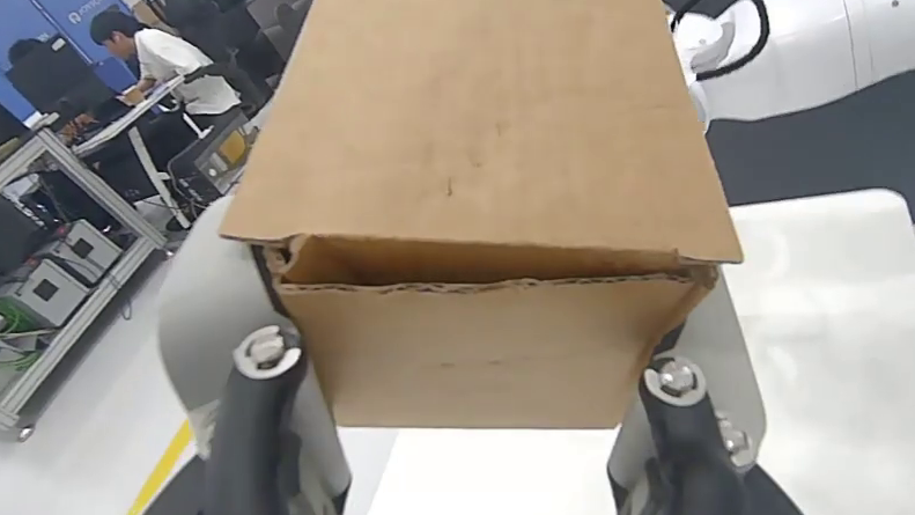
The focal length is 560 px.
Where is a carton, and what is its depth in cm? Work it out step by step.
Location: (472, 163)
Opposite edges: (232, 200), (727, 206)
Apparent span = sqrt((727 - 232)^2 + (206 - 200)^2) = 495 px
Actual span ≈ 8.4 cm
Depth = focal length * actual span / apparent span = 560 * 8.4 / 495 = 9.5 cm
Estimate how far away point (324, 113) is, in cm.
10.5
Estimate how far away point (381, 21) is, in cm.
12.3
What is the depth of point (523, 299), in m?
0.09
